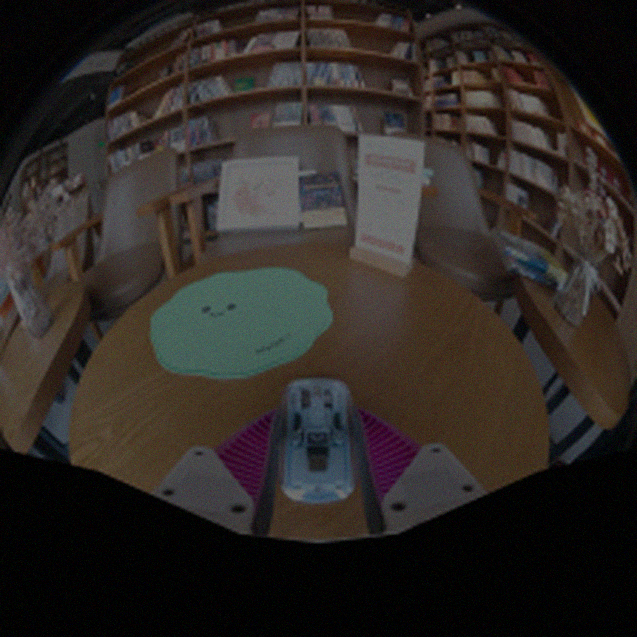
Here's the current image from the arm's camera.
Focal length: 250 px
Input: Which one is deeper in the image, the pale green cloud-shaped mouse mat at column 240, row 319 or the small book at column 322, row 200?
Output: small book
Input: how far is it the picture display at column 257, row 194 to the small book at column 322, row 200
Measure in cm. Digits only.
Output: 24.0
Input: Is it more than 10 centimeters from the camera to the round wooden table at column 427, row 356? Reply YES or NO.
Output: YES
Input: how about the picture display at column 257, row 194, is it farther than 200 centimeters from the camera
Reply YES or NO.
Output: NO
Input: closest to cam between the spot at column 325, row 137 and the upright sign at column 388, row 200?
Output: upright sign at column 388, row 200
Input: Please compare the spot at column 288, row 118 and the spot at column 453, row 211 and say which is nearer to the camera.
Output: spot at column 453, row 211
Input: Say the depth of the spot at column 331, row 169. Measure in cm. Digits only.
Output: 84.3
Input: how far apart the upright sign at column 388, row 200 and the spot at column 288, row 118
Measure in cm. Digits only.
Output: 162.8
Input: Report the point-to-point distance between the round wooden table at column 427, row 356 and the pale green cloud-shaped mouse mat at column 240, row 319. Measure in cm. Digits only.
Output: 22.8
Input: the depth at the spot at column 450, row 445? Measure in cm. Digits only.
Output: 17.6
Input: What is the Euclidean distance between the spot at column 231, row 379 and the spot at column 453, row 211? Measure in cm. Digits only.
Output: 110.4
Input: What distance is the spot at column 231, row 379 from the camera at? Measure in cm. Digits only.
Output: 23.5
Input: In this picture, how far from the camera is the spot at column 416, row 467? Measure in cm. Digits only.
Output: 8.2
